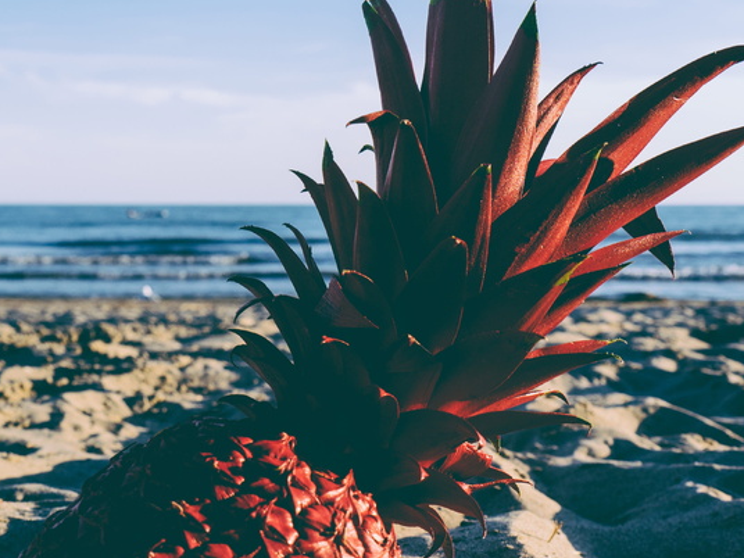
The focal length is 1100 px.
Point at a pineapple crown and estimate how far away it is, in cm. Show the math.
Location: (460, 253)
Edges: (354, 474), (535, 20)
Apparent span = √((535 − 354)² + (474 − 20)²) = 489 px
Real span ≈ 14.8 cm
Distance from the camera = focal length × real span / apparent span = 1100 × 14.8 / 489 = 33.3 cm
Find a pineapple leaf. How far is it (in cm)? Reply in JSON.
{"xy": [457, 39], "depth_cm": 32.9}
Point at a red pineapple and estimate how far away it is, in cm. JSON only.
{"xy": [353, 396], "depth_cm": 34.4}
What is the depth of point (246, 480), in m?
0.331
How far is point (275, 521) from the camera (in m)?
0.325
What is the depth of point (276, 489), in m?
0.330
